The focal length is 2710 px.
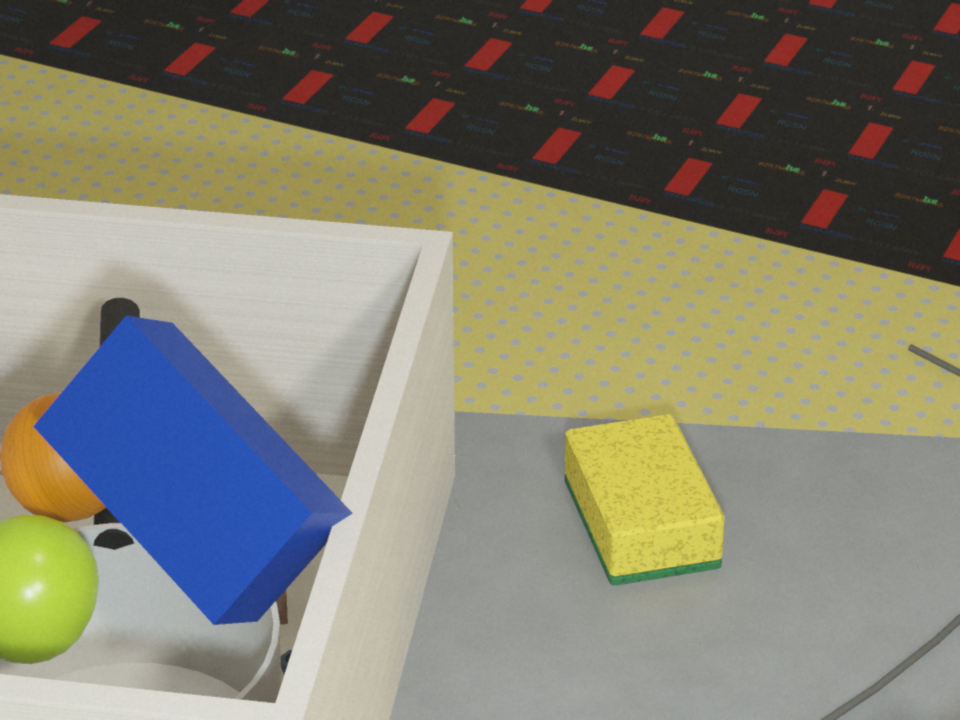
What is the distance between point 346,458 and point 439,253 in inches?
6.48

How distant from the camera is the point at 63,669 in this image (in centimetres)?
143.8

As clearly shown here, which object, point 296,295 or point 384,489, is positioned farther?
point 296,295

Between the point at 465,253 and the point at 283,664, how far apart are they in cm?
42.5

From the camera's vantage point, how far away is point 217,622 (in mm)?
1263

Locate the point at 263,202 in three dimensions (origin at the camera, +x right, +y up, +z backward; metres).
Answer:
(-0.147, 0.107, -1.837)

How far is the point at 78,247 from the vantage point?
152.1 cm

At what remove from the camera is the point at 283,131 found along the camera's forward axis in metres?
1.91

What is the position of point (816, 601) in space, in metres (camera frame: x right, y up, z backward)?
(0.186, -0.133, -1.497)

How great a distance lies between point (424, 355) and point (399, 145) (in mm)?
1688

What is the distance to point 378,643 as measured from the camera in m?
1.36

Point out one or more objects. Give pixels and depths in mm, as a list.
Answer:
- block [191,470]: 1270 mm

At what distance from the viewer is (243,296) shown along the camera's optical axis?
152.2 cm

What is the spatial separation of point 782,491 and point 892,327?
188mm

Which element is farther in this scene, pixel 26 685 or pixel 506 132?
pixel 506 132

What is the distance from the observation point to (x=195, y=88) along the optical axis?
10.525 ft

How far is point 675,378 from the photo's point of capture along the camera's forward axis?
5.477ft
